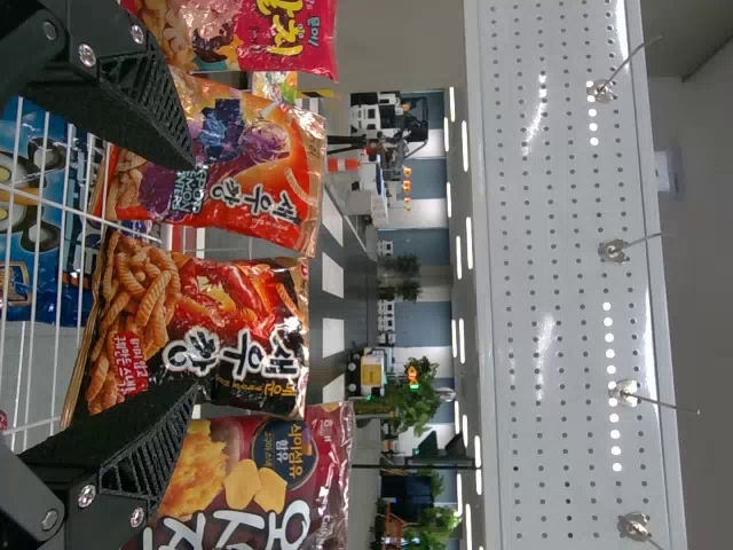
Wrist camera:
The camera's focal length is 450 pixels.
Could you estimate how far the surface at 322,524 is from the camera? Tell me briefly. The surface at 322,524 has a depth from the camera of 18 in.
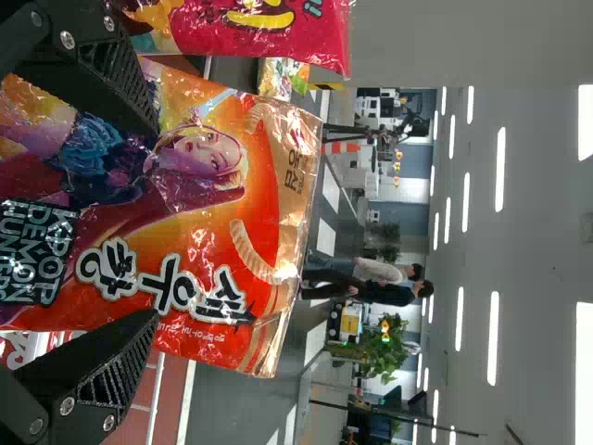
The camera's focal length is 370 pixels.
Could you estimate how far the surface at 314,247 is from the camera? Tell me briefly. The surface at 314,247 has a depth from the camera of 217 in.
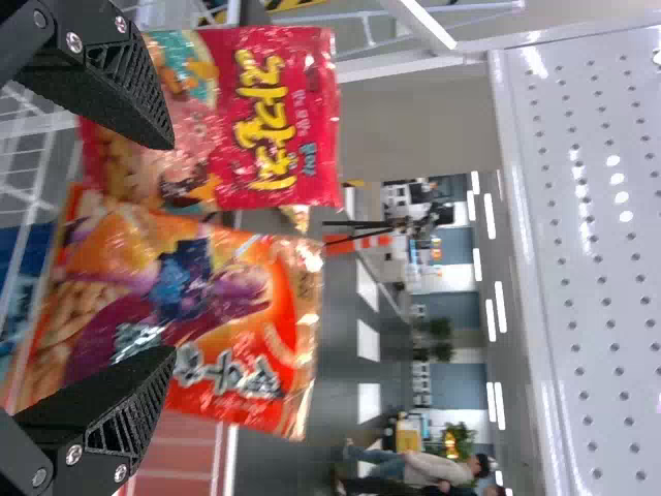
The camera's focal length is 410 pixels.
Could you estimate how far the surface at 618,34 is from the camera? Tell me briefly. The surface at 618,34 has a depth from the camera of 14 in.
